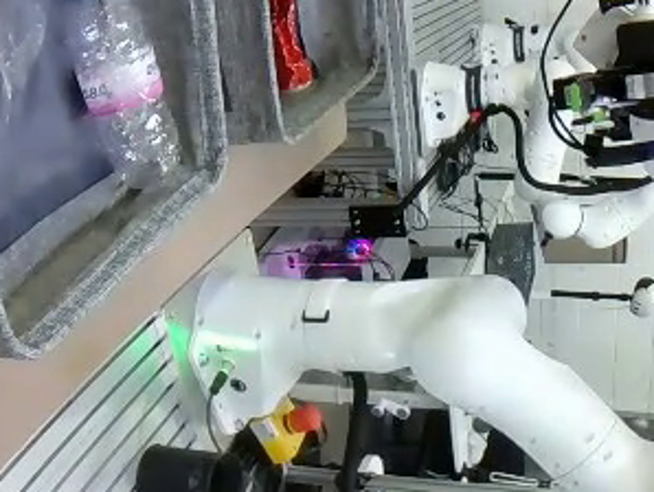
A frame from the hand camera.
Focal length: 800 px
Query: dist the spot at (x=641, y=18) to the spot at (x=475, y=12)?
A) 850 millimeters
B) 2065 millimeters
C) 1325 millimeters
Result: B
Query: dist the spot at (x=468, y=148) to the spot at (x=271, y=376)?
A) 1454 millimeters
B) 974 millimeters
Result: A
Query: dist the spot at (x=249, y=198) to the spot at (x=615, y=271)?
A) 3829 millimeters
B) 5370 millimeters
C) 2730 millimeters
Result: C
